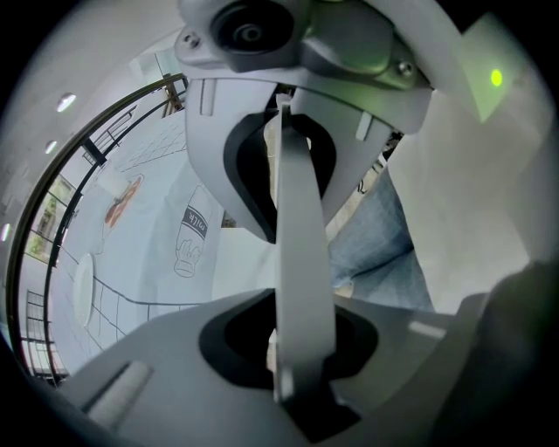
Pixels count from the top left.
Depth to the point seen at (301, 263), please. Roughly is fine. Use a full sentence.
The distance from the camera to the point seen at (301, 263) comes out to 2 in.
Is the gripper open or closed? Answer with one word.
Closed
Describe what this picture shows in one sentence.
A fisheye view from a gripper shows its pale jaws in the middle, a white surface with a drawing of a milk bottle and dark grid lines on the left, and blue denim on the right.
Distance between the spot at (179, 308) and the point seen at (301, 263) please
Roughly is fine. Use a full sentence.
As the crow flies, the spot at (179, 308) to the point seen at (301, 263) is 10 in.
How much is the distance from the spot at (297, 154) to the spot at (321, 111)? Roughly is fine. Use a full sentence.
The real-world distance between the spot at (297, 154) and the spot at (321, 111) is approximately 2 in.
